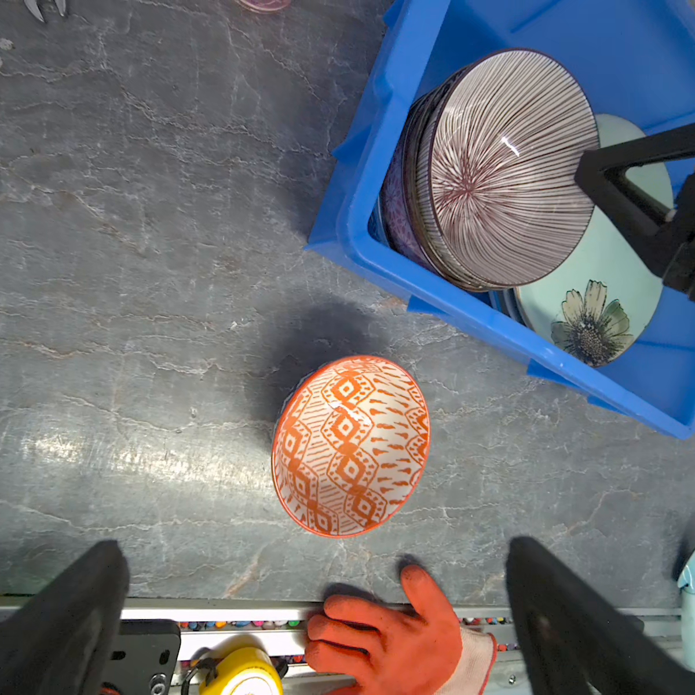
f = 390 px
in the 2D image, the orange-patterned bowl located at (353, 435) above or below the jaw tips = above
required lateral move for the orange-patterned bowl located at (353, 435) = right
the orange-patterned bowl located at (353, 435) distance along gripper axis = 7.3 inches
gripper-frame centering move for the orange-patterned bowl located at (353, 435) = right by 1.6 inches, down by 4.5 inches
